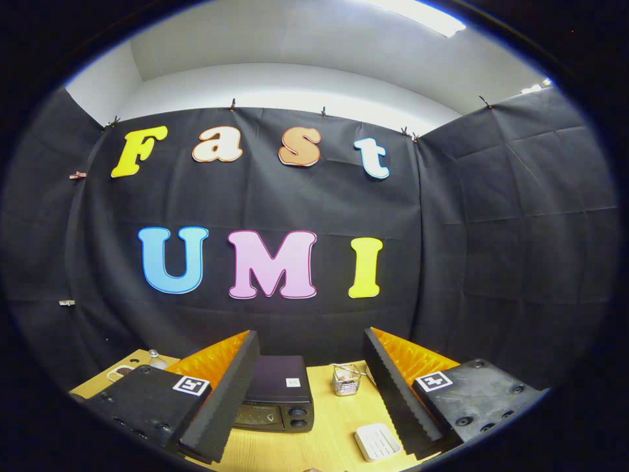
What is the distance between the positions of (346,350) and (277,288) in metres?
0.476

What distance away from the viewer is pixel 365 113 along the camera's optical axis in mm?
1184

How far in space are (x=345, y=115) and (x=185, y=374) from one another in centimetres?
143.8

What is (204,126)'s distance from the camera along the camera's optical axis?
0.840m

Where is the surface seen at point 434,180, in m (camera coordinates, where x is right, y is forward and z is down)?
(0.688, 1.064, -0.371)

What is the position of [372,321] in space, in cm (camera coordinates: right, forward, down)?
(28.0, 92.2, 46.3)

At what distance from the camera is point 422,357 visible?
87 mm

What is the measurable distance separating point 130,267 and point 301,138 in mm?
1059

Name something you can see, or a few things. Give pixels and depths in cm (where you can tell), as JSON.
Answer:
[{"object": "toaster oven", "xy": [277, 393], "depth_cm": 31.4}, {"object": "table", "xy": [334, 426]}, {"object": "wire basket", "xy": [346, 379]}]

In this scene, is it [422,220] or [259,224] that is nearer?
[259,224]

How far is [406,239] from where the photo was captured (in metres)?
1.041

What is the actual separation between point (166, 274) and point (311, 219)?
67.4cm

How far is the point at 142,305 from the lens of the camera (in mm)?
641

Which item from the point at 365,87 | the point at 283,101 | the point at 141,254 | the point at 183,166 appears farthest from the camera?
the point at 365,87

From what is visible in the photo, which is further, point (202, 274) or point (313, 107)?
point (313, 107)

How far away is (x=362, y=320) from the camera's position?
0.909m

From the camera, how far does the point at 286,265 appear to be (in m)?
0.864

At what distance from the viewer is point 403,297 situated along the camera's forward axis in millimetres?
993
